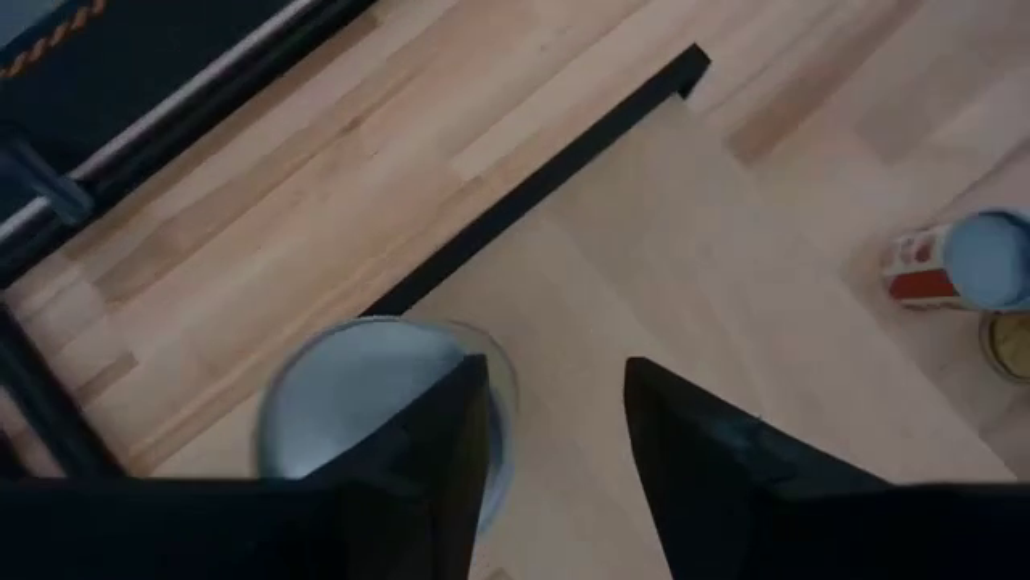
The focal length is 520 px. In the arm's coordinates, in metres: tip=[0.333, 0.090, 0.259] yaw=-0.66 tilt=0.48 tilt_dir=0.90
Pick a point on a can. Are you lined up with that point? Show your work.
Can: at (956, 265)
Where the gripper would land: (540, 375)
Gap right in the image ≈ 0.264 m
Gap up in the image ≈ 0.067 m
Image right, in the arm's axes = (cos(yaw), sin(yaw)) = (cos(-0.66), sin(-0.66)) = (0.790, -0.613)
Image up, in the arm's axes = (-sin(yaw), cos(yaw)) = (0.613, 0.790)
Move = gap right × image right + gap up × image up = 0.264 × (0.790, -0.613) + 0.067 × (0.613, 0.790) = (0.250, -0.109) m
New position = tip + move = (0.333, 0.090) + (0.250, -0.109) = (0.583, -0.019) m
Length of the move = √(0.250² + (-0.109)²) = 0.273 m
Lined up (within 0.02 m)? 0.273 ≥ 0.02, so no
